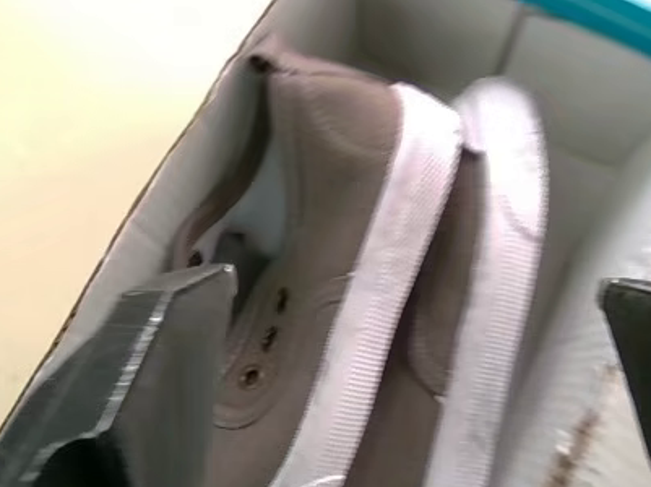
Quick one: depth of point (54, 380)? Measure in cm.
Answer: Along the camera's viewing axis, point (54, 380) is 6.6 centimetres out.
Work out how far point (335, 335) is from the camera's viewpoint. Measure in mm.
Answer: The camera sees point (335, 335) at a depth of 157 millimetres.
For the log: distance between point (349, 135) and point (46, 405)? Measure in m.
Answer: Going straight from point (349, 135) to point (46, 405) covers 0.123 metres.
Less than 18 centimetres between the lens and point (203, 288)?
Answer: Yes.
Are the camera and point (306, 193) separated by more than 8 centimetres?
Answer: Yes.
